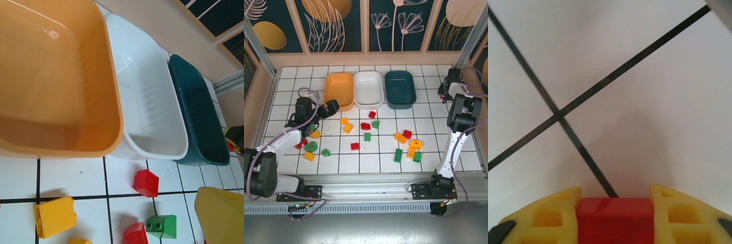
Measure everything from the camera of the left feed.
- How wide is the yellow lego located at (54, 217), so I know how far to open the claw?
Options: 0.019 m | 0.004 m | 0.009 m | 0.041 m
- 0.041 m
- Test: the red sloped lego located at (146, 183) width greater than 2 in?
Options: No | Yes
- No
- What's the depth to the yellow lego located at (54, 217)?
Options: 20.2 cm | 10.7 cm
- 20.2 cm
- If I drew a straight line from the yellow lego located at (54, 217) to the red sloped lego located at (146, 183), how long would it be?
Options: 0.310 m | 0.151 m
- 0.151 m
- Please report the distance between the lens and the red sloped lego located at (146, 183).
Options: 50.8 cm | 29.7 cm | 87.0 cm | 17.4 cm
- 29.7 cm
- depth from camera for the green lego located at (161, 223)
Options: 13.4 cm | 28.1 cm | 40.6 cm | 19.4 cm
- 28.1 cm
